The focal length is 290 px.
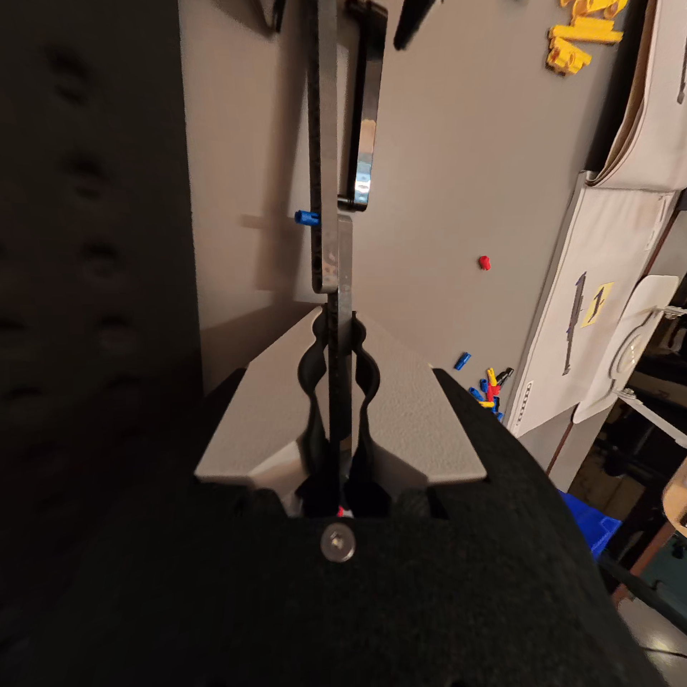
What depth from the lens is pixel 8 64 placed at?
6.5cm

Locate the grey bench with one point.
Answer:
[427, 186]

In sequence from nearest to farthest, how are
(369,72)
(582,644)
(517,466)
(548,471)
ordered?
(582,644) < (517,466) < (369,72) < (548,471)

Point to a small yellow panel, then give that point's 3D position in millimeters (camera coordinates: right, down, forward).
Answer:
(597,304), at (275, -42, 312)

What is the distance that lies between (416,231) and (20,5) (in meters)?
0.15

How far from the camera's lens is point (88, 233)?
82mm

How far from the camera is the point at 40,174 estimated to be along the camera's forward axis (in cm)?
7.4

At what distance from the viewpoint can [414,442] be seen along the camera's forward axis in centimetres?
7.1

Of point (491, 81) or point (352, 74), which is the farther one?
point (491, 81)

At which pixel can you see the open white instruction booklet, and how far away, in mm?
[609, 238], 269 mm

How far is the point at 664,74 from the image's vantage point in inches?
7.89

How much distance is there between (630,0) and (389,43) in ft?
0.62

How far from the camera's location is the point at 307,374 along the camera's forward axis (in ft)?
0.32

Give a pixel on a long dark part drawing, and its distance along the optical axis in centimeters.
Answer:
(574, 322), 30.3 centimeters

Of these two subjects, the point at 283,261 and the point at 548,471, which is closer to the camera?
the point at 283,261

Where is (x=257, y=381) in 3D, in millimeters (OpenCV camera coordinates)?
(-27, 12, 90)

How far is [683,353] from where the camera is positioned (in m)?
1.52

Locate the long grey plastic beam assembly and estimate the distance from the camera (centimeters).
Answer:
(344, 260), 11.8 centimeters

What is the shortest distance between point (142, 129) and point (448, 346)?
0.20m

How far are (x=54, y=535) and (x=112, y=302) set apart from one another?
0.09 m

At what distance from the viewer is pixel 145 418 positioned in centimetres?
10.9

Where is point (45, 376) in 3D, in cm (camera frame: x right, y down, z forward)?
(-9.2, 1.0, 8.9)
